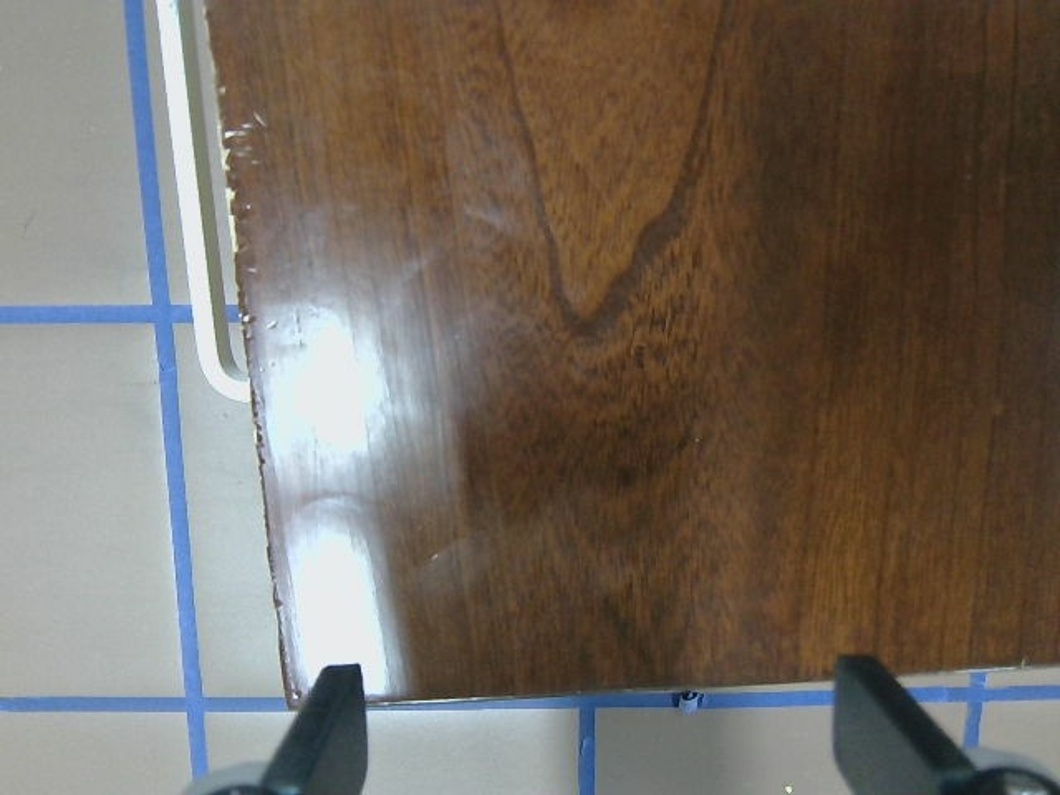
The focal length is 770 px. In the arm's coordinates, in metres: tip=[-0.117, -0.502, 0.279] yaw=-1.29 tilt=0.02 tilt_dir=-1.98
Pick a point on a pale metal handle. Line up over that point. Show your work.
Pale metal handle: pixel (183, 81)
Where the gripper would land: (573, 558)
Gap right in the image ~ -0.128 m
Gap up in the image ~ 0.156 m
Image right, in the arm's axes = (cos(yaw), sin(yaw)) = (cos(-1.29), sin(-1.29)) = (0.277, -0.961)
Image up, in the arm's axes = (-sin(yaw), cos(yaw)) = (0.961, 0.277)
Move = gap right * image right + gap up * image up = -0.128 * (0.277, -0.961) + 0.156 * (0.961, 0.277) = (0.114, 0.166) m
Goal = tip + move = (-0.117, -0.502) + (0.114, 0.166) = (-0.003, -0.336) m
Distance to move = sqrt(0.114**2 + 0.166**2) = 0.201 m
Lined up before moving (within 0.02 m)? 0.201 >= 0.02, so no
